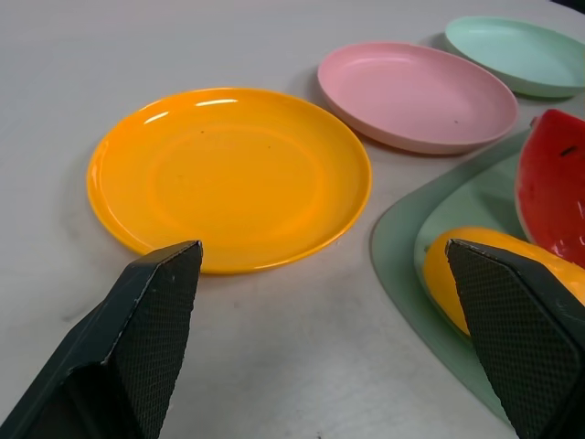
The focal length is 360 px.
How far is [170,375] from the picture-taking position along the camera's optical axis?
0.256 feet

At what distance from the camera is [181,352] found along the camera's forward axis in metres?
0.09

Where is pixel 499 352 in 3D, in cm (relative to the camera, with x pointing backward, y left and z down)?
(-7.8, -4.5, 2.9)

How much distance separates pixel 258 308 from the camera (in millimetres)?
200

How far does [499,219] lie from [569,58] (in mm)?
340

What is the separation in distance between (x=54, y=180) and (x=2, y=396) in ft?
0.47

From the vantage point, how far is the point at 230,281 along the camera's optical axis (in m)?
0.21

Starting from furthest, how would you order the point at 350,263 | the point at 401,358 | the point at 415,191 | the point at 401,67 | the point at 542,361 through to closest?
the point at 401,67 → the point at 415,191 → the point at 350,263 → the point at 401,358 → the point at 542,361

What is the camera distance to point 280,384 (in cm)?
17.5

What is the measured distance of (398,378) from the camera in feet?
0.59

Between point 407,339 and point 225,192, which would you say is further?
point 225,192

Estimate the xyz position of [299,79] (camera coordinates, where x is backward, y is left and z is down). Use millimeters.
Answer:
(-362, -7, -143)

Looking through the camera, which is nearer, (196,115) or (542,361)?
(542,361)

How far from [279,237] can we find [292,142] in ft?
0.32

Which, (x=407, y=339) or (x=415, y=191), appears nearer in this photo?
(x=407, y=339)

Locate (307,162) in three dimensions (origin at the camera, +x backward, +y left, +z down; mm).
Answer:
(-278, -11, -45)

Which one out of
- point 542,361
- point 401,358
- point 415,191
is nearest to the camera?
point 542,361

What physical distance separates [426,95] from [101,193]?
0.31 meters

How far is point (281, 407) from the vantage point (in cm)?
16.8

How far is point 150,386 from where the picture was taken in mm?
68

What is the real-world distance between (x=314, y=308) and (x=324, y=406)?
5.1cm

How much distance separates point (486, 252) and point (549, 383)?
0.03 meters

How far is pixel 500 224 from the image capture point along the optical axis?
9.78 inches
